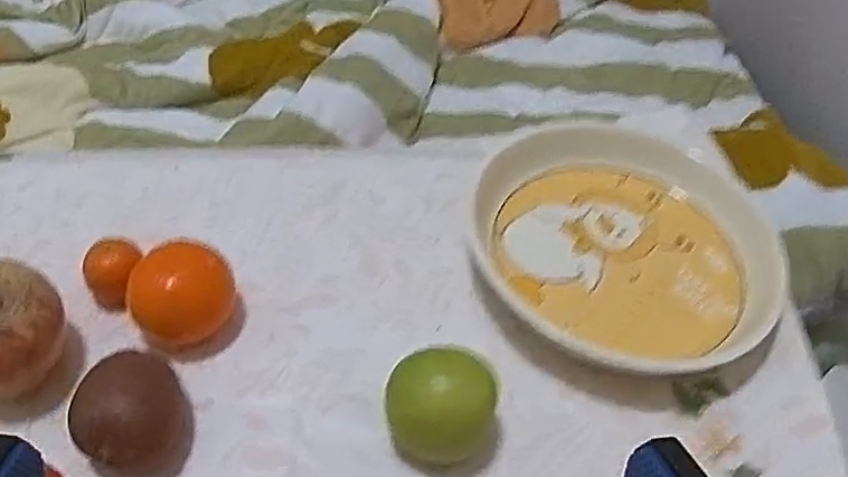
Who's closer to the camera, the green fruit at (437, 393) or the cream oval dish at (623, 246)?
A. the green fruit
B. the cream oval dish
A
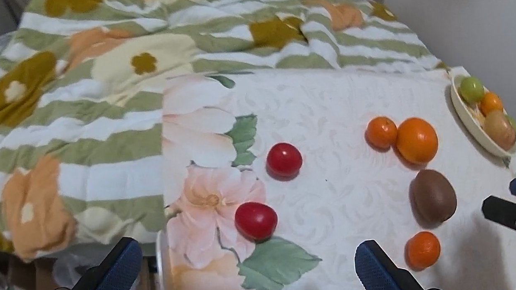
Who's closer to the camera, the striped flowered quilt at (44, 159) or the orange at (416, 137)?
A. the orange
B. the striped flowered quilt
A
